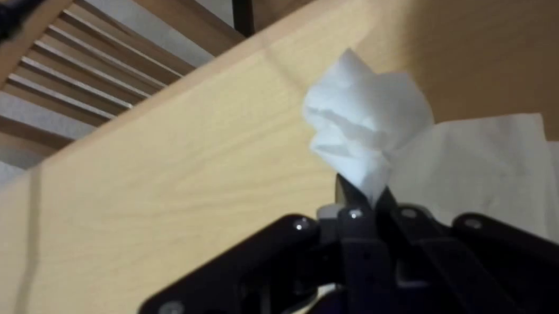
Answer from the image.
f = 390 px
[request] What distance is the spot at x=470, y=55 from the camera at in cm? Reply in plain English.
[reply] Estimated at 22.1 centimeters.
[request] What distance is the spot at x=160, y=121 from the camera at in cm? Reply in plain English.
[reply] Estimated at 40.8 centimeters.
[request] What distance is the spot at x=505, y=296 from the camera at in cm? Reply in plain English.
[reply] Estimated at 7.9 centimeters.
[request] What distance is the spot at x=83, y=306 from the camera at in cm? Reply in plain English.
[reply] Estimated at 44.4 centimeters.
